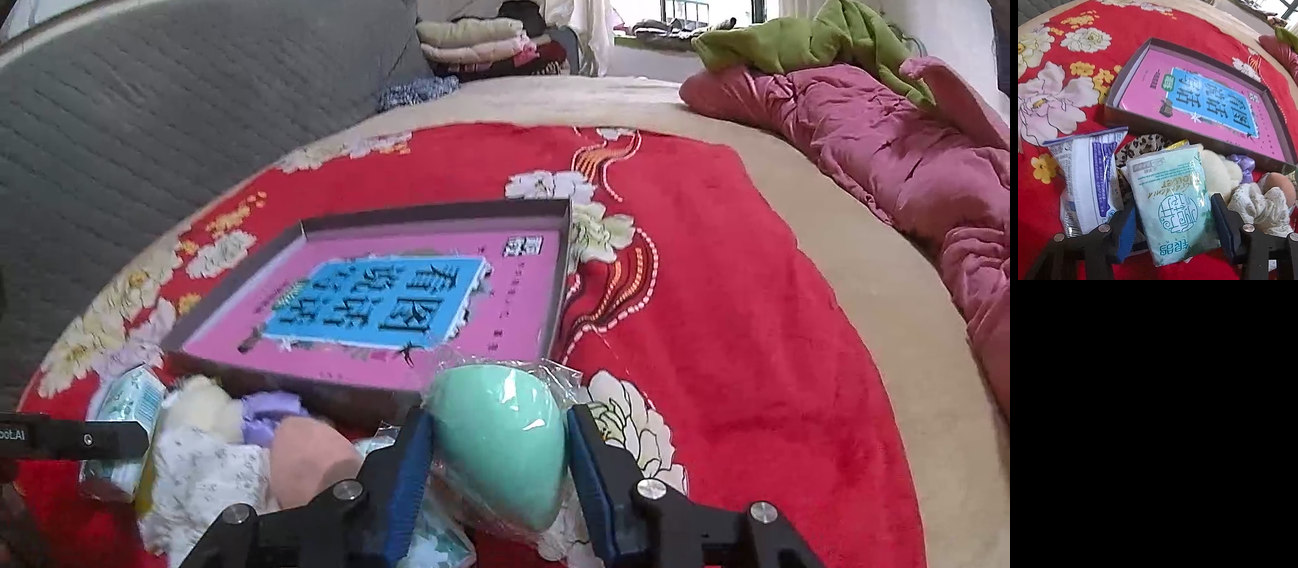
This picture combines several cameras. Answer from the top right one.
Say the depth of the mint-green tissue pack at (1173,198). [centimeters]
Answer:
In this image, the depth of the mint-green tissue pack at (1173,198) is roughly 10 cm.
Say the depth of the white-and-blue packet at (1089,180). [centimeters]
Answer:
In this image, the depth of the white-and-blue packet at (1089,180) is roughly 10 cm.
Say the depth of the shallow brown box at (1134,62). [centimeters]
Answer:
In this image, the depth of the shallow brown box at (1134,62) is roughly 23 cm.
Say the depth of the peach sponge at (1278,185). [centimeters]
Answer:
In this image, the depth of the peach sponge at (1278,185) is roughly 14 cm.
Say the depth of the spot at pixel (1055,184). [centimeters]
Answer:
In this image, the depth of the spot at pixel (1055,184) is roughly 13 cm.
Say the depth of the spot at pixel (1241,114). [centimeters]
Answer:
In this image, the depth of the spot at pixel (1241,114) is roughly 26 cm.
